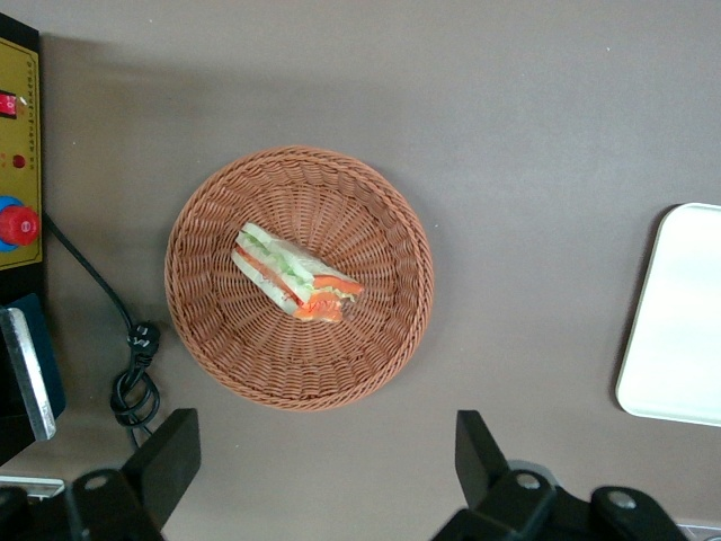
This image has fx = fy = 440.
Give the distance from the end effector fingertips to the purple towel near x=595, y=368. Not found.
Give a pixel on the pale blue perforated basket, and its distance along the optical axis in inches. No pale blue perforated basket in this image.
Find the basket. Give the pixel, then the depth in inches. x=203, y=327, 19.7 inches
